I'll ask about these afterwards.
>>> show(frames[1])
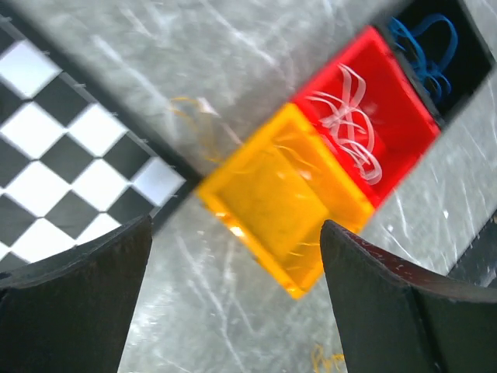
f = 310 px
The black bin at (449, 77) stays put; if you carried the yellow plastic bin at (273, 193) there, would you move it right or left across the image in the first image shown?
Right.
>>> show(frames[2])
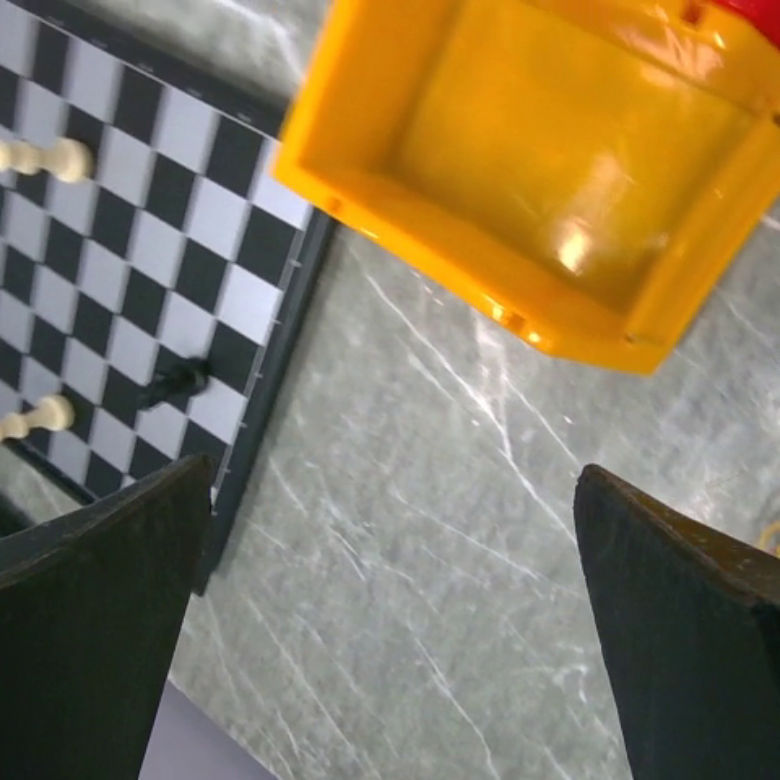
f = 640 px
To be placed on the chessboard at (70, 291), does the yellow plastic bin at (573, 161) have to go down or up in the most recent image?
Down.
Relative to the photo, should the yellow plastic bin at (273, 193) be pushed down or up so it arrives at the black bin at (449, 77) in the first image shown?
Up.
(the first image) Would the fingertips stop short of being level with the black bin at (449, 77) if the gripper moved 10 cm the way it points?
Yes.
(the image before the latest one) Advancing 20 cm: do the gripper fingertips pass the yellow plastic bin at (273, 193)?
Yes.
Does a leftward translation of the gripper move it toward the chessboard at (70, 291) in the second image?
Yes.
